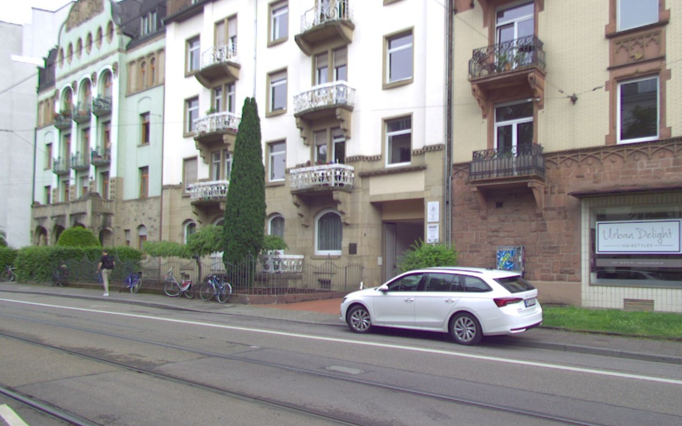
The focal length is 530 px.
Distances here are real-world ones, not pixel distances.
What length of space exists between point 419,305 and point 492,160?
8.95 metres

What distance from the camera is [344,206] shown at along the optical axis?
22.6m

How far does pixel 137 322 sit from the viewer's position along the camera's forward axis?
43.4ft

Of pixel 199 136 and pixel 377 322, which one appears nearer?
pixel 377 322

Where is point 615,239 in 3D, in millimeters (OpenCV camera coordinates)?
(8556, 814, 16100)

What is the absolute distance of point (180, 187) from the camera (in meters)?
32.1

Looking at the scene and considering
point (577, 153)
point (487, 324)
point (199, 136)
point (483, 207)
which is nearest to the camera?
point (487, 324)

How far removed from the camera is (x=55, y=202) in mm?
42066

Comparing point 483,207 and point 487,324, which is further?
point 483,207

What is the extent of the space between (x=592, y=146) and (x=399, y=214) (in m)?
8.19

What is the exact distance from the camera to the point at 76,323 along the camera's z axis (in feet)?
41.3

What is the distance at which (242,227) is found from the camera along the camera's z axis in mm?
19387

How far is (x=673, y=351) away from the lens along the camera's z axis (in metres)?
9.36

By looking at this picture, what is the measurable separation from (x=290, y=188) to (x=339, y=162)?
2829mm

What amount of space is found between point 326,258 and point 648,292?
12646 mm

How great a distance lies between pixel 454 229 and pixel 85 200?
26.1 meters

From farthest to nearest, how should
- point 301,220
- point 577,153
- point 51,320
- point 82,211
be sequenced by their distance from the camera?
point 82,211
point 301,220
point 577,153
point 51,320

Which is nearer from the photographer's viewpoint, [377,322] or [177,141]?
[377,322]

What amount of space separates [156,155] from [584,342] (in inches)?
1155

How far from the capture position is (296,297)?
62.2 feet

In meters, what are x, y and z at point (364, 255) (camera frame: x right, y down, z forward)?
(1.00, 1.74, 22.26)

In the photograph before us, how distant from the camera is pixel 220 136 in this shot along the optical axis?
92.5ft

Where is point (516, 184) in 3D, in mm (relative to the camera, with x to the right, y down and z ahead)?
(6030, -945, 18015)
